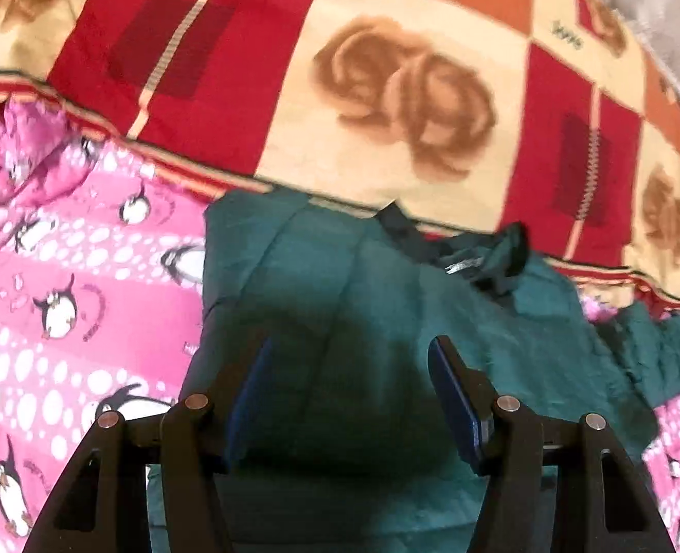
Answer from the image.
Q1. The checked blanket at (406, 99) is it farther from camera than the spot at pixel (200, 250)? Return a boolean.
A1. true

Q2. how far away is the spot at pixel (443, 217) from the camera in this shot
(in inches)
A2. 12.7

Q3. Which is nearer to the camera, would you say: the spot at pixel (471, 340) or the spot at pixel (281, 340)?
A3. spot at pixel (281, 340)

